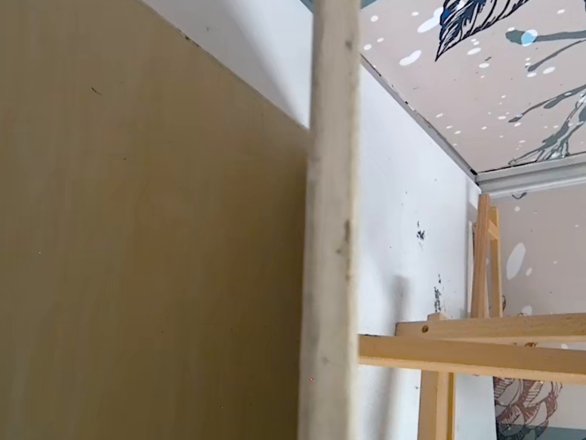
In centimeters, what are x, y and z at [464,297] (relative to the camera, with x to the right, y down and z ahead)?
(26.4, 11.3, 76.2)

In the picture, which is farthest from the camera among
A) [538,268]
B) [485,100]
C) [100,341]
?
[538,268]

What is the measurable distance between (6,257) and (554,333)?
1.231 feet

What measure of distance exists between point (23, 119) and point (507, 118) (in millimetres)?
720

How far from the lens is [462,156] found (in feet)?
2.962

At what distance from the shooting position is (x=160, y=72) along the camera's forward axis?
262mm

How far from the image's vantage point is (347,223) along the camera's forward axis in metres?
0.077

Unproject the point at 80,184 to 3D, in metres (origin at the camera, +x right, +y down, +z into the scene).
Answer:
(-0.087, -0.013, 0.215)

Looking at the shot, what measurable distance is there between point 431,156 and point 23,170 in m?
0.581

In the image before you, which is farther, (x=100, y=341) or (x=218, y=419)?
(x=218, y=419)

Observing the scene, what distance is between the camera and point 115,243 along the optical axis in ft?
0.738

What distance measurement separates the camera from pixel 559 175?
91.0 cm

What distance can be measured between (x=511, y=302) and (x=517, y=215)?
0.511 feet

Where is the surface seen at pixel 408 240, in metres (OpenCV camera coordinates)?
(0.136, 0.024, 0.590)

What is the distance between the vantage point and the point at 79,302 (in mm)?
207

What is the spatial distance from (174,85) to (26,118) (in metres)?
0.085

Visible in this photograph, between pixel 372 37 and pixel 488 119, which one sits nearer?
pixel 372 37

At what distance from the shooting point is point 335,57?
84 mm

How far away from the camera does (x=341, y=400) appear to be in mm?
71

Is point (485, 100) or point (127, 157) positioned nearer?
point (127, 157)

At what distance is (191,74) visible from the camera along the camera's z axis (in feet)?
0.922

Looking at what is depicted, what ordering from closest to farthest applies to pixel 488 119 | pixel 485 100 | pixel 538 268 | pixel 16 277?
pixel 16 277 → pixel 485 100 → pixel 488 119 → pixel 538 268

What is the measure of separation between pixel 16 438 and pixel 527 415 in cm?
89.8
